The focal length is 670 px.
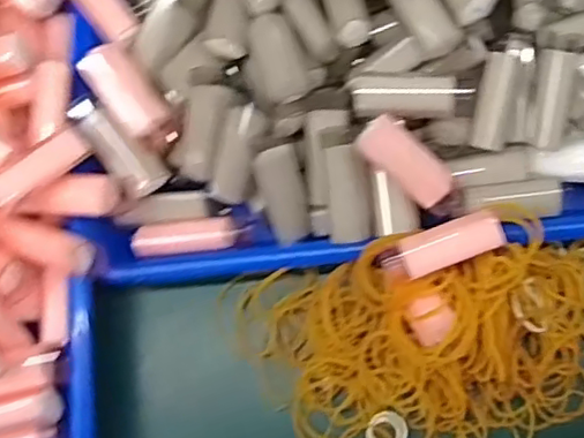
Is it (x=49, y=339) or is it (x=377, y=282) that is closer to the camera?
(x=377, y=282)

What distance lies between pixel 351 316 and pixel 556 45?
175 mm

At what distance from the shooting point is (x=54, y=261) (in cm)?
39.7

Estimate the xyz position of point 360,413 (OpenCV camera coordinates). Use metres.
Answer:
(0.038, 0.104, 0.358)

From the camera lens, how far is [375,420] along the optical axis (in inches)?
13.86

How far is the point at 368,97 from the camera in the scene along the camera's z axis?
343 millimetres

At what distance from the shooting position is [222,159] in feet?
1.224

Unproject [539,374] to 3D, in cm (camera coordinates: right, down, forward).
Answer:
(12.7, 8.0, 32.8)

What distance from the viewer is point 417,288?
33.7 centimetres

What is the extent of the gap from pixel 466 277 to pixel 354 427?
10.3cm

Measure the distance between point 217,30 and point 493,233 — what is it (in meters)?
0.182

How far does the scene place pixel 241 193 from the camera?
1.232 feet

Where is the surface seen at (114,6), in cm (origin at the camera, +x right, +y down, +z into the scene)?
(-9.4, -11.8, 40.0)

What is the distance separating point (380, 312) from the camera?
1.141ft

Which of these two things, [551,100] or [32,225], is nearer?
[551,100]

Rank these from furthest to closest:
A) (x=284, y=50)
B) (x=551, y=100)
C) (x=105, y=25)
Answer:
(x=105, y=25) → (x=284, y=50) → (x=551, y=100)

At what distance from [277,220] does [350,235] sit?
40mm

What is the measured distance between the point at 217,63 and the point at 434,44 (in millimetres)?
120

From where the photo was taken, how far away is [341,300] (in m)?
0.358

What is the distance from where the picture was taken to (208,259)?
37.9 centimetres

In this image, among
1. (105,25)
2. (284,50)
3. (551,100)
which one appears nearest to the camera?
(551,100)

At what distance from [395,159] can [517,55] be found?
0.082m
